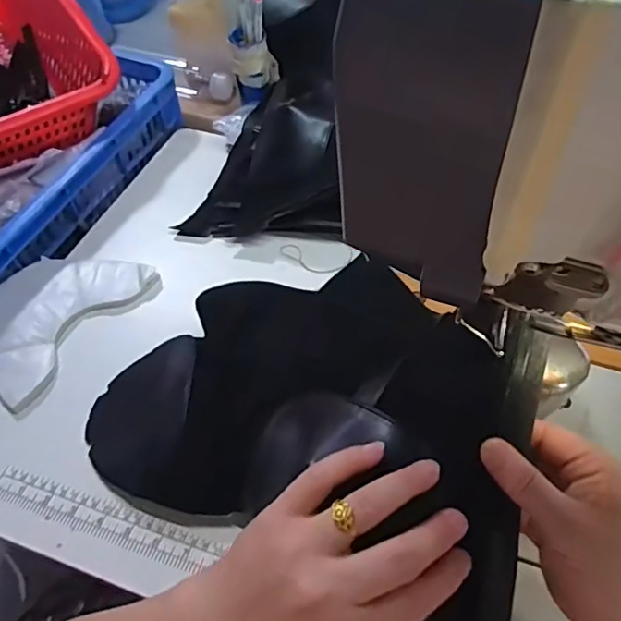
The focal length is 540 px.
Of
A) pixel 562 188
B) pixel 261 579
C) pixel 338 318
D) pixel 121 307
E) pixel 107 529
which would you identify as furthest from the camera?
pixel 121 307

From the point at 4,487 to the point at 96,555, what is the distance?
0.103 meters

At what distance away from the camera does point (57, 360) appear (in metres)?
0.536

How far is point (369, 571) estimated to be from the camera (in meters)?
0.258

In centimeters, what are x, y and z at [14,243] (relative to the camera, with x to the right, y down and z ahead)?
(-31.1, -7.3, 57.5)

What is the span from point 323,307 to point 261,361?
0.225 feet

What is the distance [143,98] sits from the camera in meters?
0.683

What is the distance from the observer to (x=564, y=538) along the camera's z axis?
0.918ft

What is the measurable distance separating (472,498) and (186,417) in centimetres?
25.5

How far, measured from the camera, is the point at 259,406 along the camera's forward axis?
404 millimetres

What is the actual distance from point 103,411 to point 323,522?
30.5 centimetres

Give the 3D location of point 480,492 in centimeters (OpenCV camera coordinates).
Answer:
(9.2, 9.7, 29.7)

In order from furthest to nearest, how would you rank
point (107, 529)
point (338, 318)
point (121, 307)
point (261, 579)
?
point (121, 307), point (107, 529), point (338, 318), point (261, 579)

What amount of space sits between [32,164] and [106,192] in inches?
3.52

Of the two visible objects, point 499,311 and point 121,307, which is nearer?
point 499,311

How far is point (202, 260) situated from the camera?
0.613 metres

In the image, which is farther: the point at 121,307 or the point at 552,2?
the point at 121,307

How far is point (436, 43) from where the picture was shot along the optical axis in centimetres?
15.1

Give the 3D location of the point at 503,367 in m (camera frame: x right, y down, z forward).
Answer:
(0.112, 0.032, 0.310)

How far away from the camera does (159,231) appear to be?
0.637m

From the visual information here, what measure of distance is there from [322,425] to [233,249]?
12.93 inches

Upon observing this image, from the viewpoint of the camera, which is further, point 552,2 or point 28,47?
point 28,47

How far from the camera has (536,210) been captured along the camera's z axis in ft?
0.535
